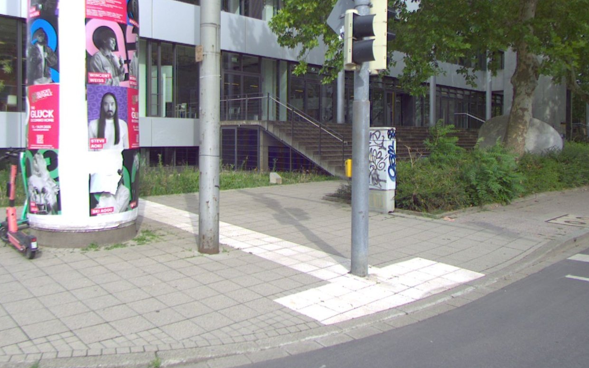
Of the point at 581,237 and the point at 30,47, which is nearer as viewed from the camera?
the point at 30,47

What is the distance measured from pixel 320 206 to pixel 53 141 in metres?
5.46

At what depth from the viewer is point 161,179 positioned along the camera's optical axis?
12.9 meters

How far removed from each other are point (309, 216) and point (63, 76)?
4770 mm

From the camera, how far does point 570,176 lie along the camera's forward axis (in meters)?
14.4

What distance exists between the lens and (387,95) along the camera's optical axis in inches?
1216

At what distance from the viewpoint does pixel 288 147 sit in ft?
62.9

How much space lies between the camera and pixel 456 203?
31.8 ft

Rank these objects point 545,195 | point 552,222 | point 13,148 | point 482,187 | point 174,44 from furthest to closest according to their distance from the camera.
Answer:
point 174,44 > point 545,195 > point 482,187 > point 552,222 > point 13,148

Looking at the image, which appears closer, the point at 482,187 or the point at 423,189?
the point at 423,189

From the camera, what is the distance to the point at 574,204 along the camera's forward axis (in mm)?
11440

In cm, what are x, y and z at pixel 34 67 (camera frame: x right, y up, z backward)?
(-340, 145, -576)

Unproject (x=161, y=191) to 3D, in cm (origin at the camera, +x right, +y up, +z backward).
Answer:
(-307, -17, -1074)

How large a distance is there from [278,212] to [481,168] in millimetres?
4646

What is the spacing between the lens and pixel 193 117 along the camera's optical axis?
1997 cm

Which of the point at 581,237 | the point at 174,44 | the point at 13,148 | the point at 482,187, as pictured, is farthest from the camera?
the point at 174,44

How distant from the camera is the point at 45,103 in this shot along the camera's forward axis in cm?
571

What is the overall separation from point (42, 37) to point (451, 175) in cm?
800

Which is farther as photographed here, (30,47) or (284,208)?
(284,208)

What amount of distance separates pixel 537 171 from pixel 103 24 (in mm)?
11229

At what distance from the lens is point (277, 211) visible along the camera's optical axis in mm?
8980

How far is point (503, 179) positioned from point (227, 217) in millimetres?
6497

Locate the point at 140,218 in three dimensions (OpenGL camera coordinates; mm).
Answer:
(-2601, -573, -7778)
